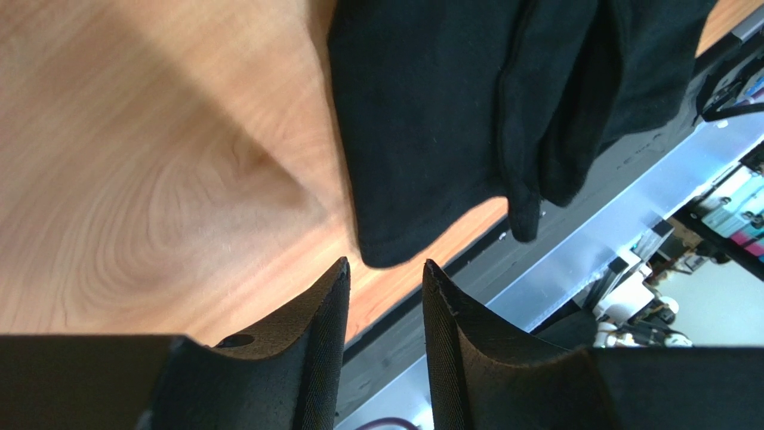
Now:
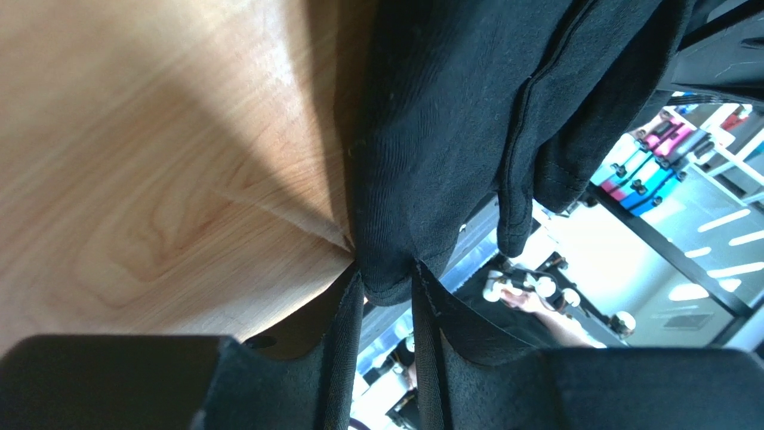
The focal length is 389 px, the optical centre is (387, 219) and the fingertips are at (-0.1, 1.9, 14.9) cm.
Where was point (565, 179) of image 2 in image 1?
[566, 175]
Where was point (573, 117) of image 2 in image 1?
[558, 113]
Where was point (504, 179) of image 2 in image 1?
[499, 165]
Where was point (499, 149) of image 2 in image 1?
[486, 134]
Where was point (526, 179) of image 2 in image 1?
[528, 173]
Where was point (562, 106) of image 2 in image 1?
[539, 100]
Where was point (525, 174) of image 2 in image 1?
[525, 167]
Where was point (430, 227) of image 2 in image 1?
[422, 193]
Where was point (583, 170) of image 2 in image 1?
[580, 164]
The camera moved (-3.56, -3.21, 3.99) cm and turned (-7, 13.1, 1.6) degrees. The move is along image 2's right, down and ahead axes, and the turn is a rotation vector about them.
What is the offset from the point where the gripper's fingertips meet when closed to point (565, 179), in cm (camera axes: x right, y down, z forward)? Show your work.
Same point in image 1: (566, 175)
Lens distortion: small
Without the rotation = (566, 175) rotated by (7, -13.1, -1.6) degrees = (468, 127)
Parallax in x = 468 - 565 = -97 px
Pixels from centre = 468 - 387 = 81 px
Depth = (focal length * move right - pixels from centre * move ahead) / parallax = (389 * (-3.56) - 81 * 3.99) / (-97) = (-1384.84 - 323.19) / (-97) = -1708.03 / (-97) = 17.6 cm
Right of the camera = (x - centre x) * depth / focal length = (565 - 387) * 17.6 / 389 = 8.1 cm
Down from the camera = (y - centre y) * depth / focal length = (179 - 219) * 17.6 / 389 = -1.8 cm
Offset = (right, down, depth) - fingertips = (8.1, -1.8, 17.6) - (-0.1, 1.9, 14.9) = (8.2, -3.7, 2.7) cm
If I closed now, would that point be between the fingertips? no
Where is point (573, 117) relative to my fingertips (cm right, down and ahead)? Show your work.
Same point in image 1: (558, 113)
Lens distortion: small
Without the rotation = (558, 113) rotated by (7, -13.1, -1.6) degrees = (461, 66)
Parallax in x = 461 - 573 = -112 px
Pixels from centre = 461 - 387 = 74 px
Depth = (focal length * move right - pixels from centre * move ahead) / parallax = (389 * (-3.56) - 74 * 3.99) / (-112) = (-1384.84 - 295.26) / (-112) = -1680.1 / (-112) = 15.0 cm
Right of the camera = (x - centre x) * depth / focal length = (573 - 387) * 15.0 / 389 = 7.2 cm
Down from the camera = (y - centre y) * depth / focal length = (117 - 219) * 15.0 / 389 = -3.9 cm
Offset = (right, down, depth) - fingertips = (7.2, -3.9, 15.0) - (-0.1, 1.9, 14.9) = (7.3, -5.8, 0.1) cm
If I closed now, would that point be between the fingertips? no
